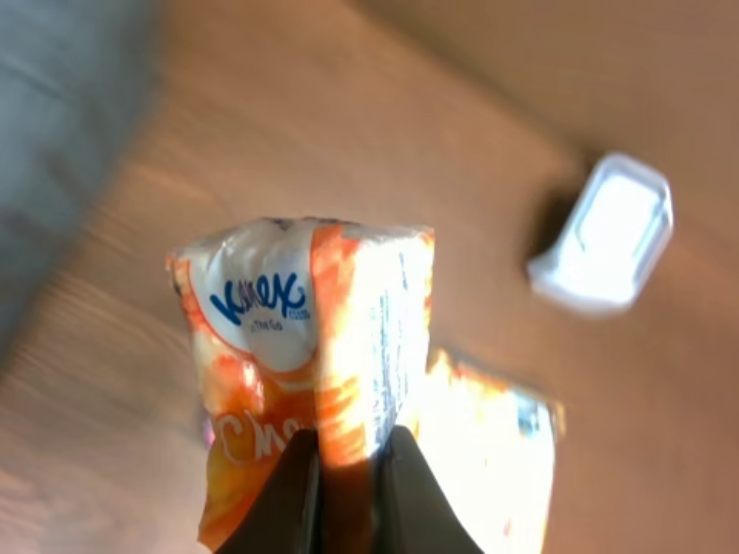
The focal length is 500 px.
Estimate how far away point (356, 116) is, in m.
0.51
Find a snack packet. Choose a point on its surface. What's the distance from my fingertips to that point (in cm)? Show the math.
Where the fingertips would meet: pixel (333, 455), depth ~ 9.5 cm
Snack packet: pixel (302, 290), depth ~ 8.4 cm
Forward = object depth - fingertip depth = 8.4 - 9.5 = -1.1 cm
Right of the fingertips ~ -0.5 cm
Down from the fingertips ~ -3.2 cm
Total distance = sqrt(forward**2 + right**2 + down**2) = sqrt((-1.1)**2 + (-0.5)**2 + (-3.2)**2) = 3.4 cm
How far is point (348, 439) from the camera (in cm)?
8.1
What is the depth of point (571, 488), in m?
0.53
